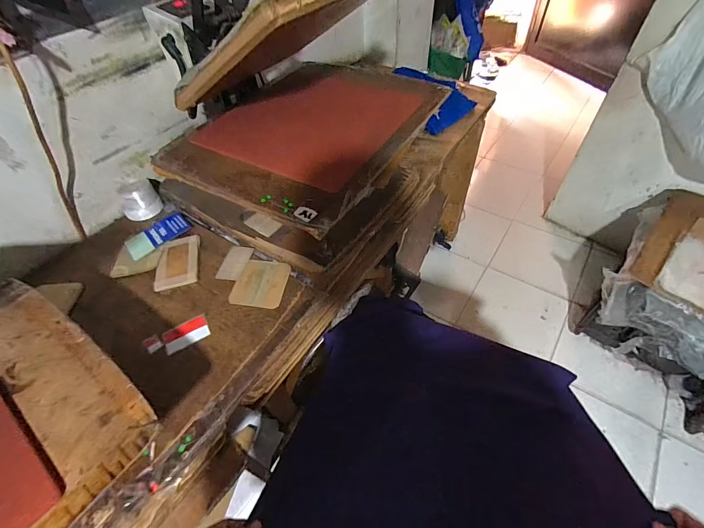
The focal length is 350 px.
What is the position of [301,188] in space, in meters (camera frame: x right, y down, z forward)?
(-0.094, -0.141, 0.644)

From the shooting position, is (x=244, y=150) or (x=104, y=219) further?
(x=104, y=219)

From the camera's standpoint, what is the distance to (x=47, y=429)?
42.3 cm

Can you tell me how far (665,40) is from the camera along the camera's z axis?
124.6 cm

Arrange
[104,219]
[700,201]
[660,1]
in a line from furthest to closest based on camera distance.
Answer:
[700,201]
[660,1]
[104,219]

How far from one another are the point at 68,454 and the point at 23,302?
30.0 centimetres

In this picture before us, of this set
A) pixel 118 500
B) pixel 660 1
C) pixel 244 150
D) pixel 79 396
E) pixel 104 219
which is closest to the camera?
pixel 79 396

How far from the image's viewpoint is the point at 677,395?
1.316 m

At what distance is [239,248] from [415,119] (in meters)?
0.497

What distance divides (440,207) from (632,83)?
0.882 m

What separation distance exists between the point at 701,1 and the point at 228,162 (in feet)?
5.250

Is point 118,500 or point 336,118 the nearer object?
point 118,500

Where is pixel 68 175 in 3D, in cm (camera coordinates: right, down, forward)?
(-64.6, -20.2, 78.9)

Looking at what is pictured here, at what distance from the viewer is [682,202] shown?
1388 mm

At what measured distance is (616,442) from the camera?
4.154ft

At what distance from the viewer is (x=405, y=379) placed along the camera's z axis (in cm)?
67.0

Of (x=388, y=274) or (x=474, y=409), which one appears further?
(x=388, y=274)

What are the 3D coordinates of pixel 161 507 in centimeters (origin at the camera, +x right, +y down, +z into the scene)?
(-29.0, 37.2, 52.9)

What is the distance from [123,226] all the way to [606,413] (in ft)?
5.715

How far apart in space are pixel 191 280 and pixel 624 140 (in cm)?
183.6

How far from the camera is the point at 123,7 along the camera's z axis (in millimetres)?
757

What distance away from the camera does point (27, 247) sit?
79.1 cm

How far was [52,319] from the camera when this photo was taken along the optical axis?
0.533 meters
